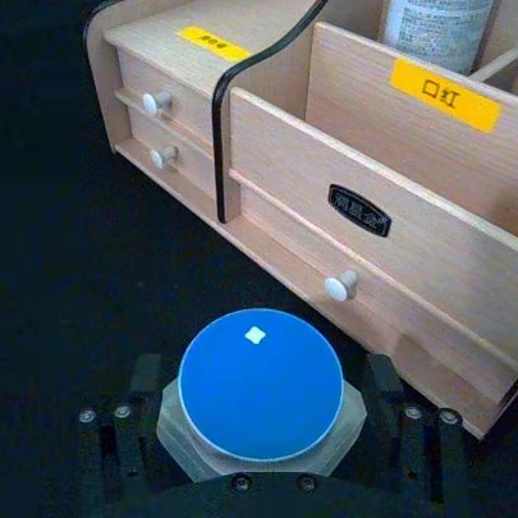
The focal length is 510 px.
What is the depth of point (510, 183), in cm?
20.8
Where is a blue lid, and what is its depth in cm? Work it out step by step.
Pixel: (261, 376)
Edge pixels: (179, 385), (342, 385)
Size in the image = 342 - 179 = 163 px
Actual size ≈ 5.2 cm
Distance from the camera = focal length × actual size / size in the image = 510 × 5.2 / 163 = 16.3 cm
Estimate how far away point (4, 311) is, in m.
0.253
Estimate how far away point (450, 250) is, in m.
0.177
